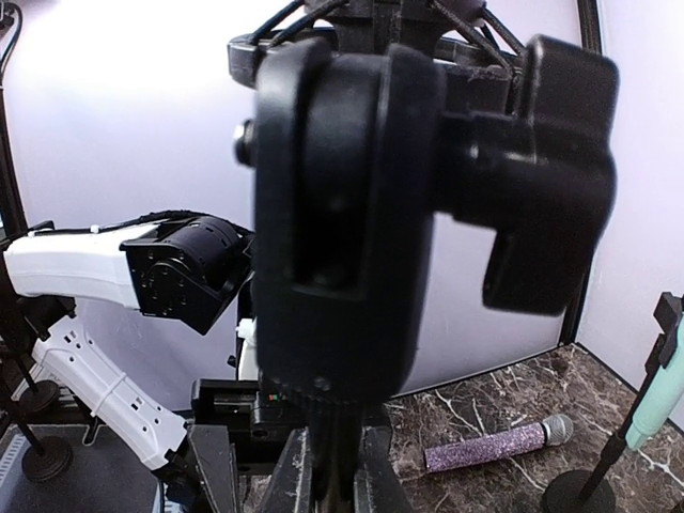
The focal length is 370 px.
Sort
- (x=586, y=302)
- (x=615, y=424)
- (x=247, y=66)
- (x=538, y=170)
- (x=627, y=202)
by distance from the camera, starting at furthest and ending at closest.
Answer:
(x=586, y=302) > (x=627, y=202) > (x=615, y=424) > (x=247, y=66) > (x=538, y=170)

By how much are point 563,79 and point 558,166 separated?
13mm

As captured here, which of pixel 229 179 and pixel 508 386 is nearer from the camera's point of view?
pixel 229 179

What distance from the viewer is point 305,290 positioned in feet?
0.17

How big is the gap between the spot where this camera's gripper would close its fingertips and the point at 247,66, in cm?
11.1

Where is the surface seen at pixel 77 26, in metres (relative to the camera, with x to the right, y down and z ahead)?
(-0.359, -0.326, 0.358)

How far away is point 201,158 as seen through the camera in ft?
1.54

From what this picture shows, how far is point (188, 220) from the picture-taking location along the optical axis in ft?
0.87

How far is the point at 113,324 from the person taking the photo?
0.53m

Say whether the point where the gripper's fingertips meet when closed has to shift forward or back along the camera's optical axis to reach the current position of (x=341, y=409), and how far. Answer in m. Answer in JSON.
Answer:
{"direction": "back", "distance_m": 0.032}

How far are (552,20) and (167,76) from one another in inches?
25.44

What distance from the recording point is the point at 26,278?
262mm

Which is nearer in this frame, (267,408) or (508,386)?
(267,408)

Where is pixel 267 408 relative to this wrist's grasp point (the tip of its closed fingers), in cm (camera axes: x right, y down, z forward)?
(-3.1, 2.1, 7.2)

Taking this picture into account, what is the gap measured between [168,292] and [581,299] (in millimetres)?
785

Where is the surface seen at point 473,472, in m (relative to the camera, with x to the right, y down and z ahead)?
(0.203, 0.307, 0.434)

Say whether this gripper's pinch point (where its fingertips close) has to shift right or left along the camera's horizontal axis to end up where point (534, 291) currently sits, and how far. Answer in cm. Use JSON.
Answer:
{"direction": "right", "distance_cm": 3.2}

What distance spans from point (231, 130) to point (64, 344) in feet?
1.11

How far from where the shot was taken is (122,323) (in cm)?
53.1

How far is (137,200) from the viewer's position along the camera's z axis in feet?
1.54

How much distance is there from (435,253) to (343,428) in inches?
21.63

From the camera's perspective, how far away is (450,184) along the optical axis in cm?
4.6

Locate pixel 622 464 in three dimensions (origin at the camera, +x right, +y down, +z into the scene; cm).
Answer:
(43.9, 31.2, 36.9)

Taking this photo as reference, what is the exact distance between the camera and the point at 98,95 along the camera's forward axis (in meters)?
0.41

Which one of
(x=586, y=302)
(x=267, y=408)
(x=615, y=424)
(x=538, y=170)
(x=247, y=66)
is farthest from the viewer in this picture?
(x=586, y=302)

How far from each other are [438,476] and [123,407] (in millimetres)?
420

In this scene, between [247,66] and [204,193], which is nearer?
[247,66]
